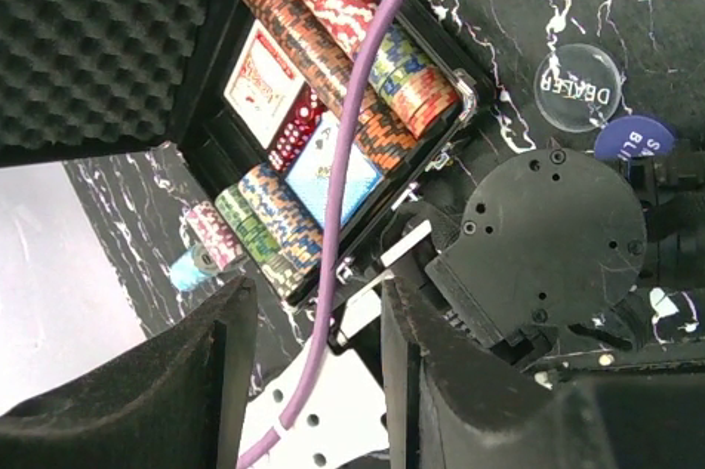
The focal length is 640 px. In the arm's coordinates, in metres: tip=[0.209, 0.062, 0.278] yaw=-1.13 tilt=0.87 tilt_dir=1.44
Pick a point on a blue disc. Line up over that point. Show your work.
Blue disc: pixel (636, 138)
Spot straight below the gripper: (514, 181)
Offset right in the picture ≈ -0.024 m, ignoring height (the point only appears right of the landing spot because of the viewpoint)
Offset up in the picture ≈ -0.035 m, ignoring height (the point only appears above the landing spot because of the viewpoint)
Picture right, in the arm's axes = (cos(yaw), sin(yaw)) = (cos(-1.13), sin(-1.13)) = (0.427, -0.904)
Picture up, in the arm's axes = (-sin(yaw), cos(yaw)) = (0.904, 0.427)
Move = offset right * picture right + offset up * picture up = -0.024 * (0.427, -0.904) + (-0.035) * (0.904, 0.427) = (-0.042, 0.007) m
New position = tip + move = (0.209, 0.062) + (-0.042, 0.007) = (0.167, 0.069) m
Length of the move = sqrt((-0.042)^2 + 0.007^2) = 0.043 m
Lined up before moving (within 0.02 m)? 0.043 >= 0.02, so no
